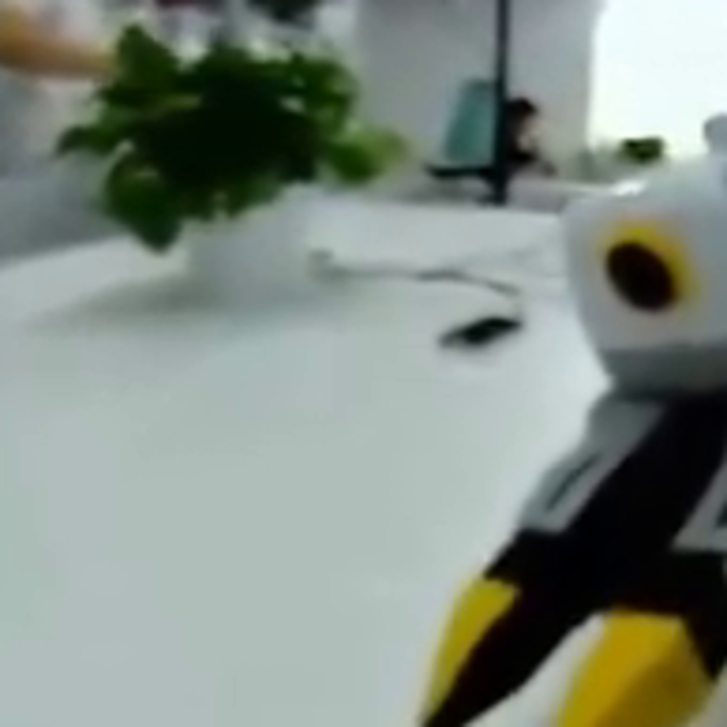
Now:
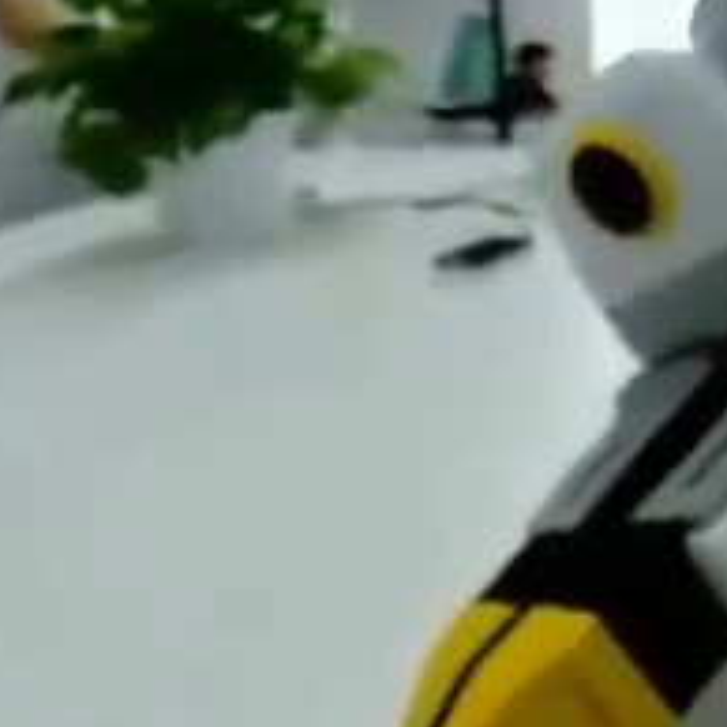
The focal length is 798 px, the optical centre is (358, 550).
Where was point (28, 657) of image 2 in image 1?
[139, 649]
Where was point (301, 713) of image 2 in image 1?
[354, 695]
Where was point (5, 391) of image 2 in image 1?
[69, 428]
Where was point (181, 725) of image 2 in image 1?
[268, 699]
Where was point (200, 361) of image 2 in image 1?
[241, 417]
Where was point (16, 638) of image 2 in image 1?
[127, 635]
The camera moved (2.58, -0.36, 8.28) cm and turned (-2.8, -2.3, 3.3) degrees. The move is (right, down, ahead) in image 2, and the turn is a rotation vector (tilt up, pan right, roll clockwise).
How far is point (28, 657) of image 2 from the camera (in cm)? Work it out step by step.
Match in image 1: (139, 649)
Lens distortion: too large to triangulate
Depth by eye ≈ 21.5 cm
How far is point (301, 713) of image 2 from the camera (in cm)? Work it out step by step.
Match in image 1: (354, 695)
Lens distortion: small
Without the rotation = (354, 695) rotated by (2.8, 2.3, -3.3) degrees = (393, 654)
Shift in x = 393 - 301 = 92 px
Pixels from centre = 393 - 358 = 35 px
Depth = (focal length * move right - pixels from centre * move ahead) / shift = (798 * 2.58 - 35 * 8.28) / 92 = (2058.84 - 289.8) / 92 = 1769.04 / 92 = 19.2 cm
